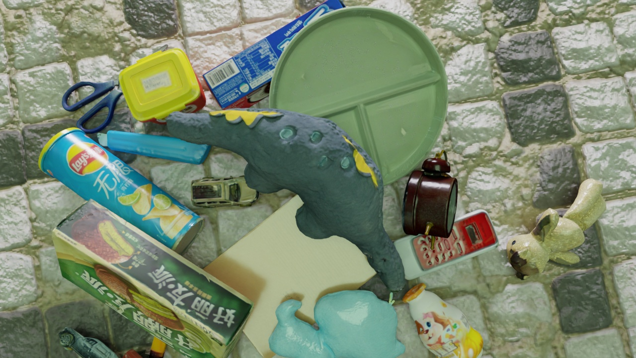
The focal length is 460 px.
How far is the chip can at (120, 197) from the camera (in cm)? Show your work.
Edge pixels: (47, 141), (194, 239)
Physical size parallel to the image plane ≈ 22.9 cm
Apparent size = √((194 − 47)² + (239 − 141)²) = 177 px
Depth = focal length × physical size ÷ apparent size = 460 × 22.9 ÷ 177 = 59.5 cm
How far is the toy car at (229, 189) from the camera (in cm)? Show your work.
Edge pixels: (191, 195), (258, 192)
Physical size parallel to the image plane ≈ 9.0 cm
Apparent size = √((258 − 191)² + (195 − 192)²) = 67 px
Depth = focal length × physical size ÷ apparent size = 460 × 9.0 ÷ 67 = 61.8 cm
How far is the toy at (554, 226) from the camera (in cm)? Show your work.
Edge pixels: (515, 270), (605, 203)
Physical size parallel to the image plane ≈ 14.4 cm
Apparent size = √((605 − 515)² + (270 − 203)²) = 112 px
Depth = focal length × physical size ÷ apparent size = 460 × 14.4 ÷ 112 = 59.1 cm
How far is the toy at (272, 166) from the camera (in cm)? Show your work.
Edge pixels: (174, 112), (404, 287)
Physical size parallel to the image plane ≈ 34.2 cm
Apparent size = √((404 − 174)² + (287 − 112)²) = 289 px
Depth = focal length × physical size ÷ apparent size = 460 × 34.2 ÷ 289 = 54.4 cm
